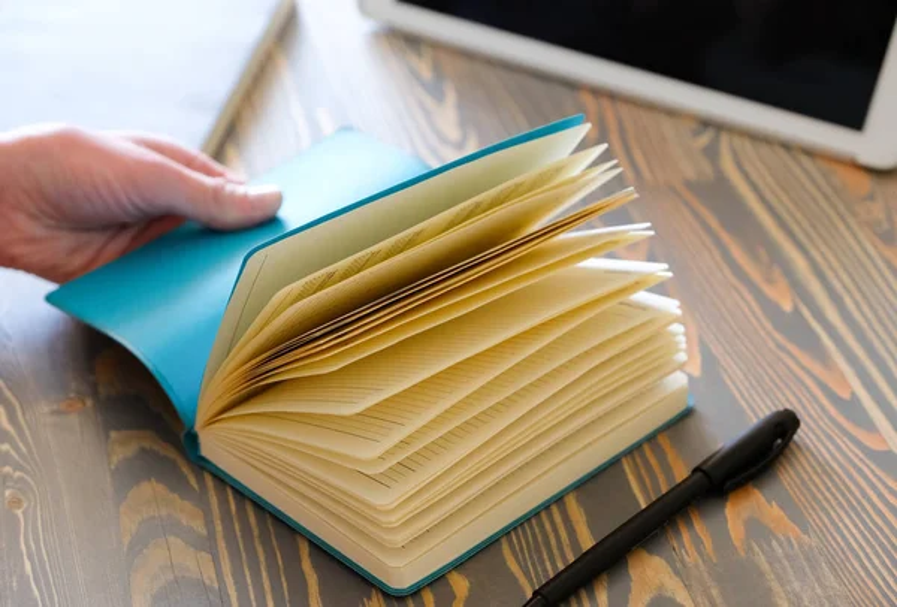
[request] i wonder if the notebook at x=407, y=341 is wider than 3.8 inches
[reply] yes
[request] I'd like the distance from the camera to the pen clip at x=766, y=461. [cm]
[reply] 64.4 centimetres.
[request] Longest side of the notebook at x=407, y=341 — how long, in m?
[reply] I'd say 0.210 metres.
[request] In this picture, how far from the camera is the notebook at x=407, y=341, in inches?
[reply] Estimated at 24.4 inches.
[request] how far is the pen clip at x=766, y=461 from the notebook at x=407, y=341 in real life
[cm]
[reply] Around 13.5 centimetres.
